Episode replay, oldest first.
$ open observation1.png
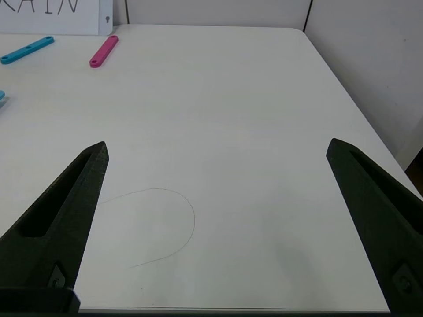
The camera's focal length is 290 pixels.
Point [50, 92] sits 413 mm from the camera.
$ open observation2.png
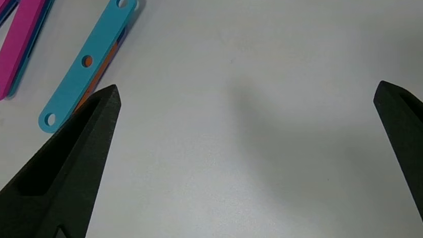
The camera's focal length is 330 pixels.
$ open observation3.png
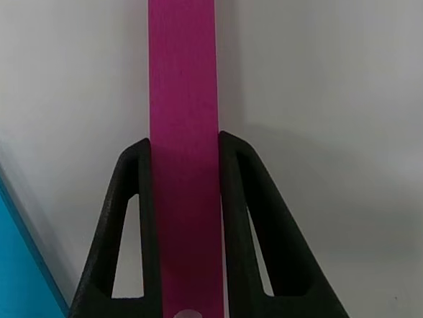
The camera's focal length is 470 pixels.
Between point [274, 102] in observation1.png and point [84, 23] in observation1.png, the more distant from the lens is point [84, 23] in observation1.png.
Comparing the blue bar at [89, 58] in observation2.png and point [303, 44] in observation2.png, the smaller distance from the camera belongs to point [303, 44] in observation2.png.
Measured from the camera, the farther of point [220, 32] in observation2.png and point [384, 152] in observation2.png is point [220, 32] in observation2.png.
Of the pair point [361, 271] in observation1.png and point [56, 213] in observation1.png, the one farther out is point [361, 271] in observation1.png.
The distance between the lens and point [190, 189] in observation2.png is 221 mm.
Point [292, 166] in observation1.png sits 322 mm from the camera.
